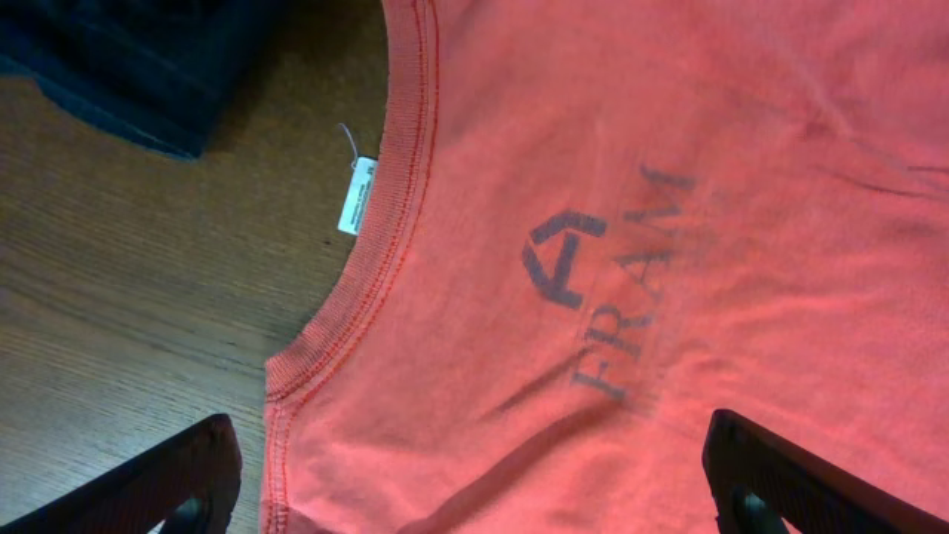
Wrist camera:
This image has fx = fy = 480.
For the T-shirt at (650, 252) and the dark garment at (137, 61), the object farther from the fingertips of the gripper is the dark garment.
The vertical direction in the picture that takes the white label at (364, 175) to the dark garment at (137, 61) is up.
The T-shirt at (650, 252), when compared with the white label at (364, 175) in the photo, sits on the right.
